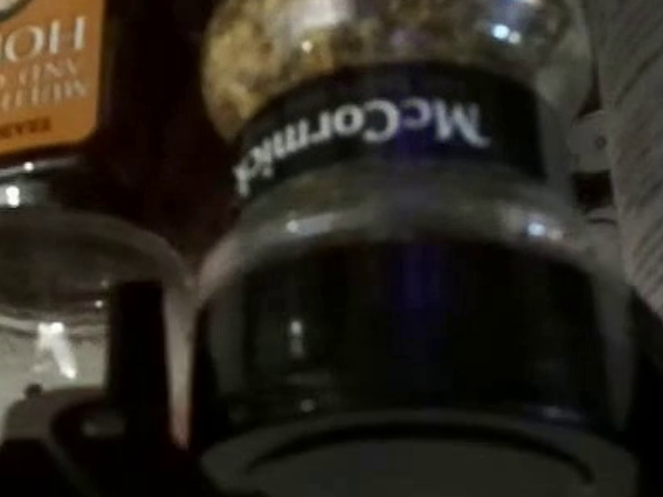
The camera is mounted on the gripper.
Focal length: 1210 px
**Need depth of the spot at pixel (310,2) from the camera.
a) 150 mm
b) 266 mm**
a

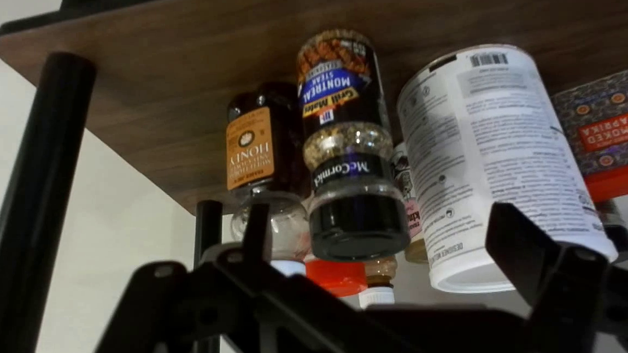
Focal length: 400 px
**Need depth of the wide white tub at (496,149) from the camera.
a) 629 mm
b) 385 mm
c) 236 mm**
c

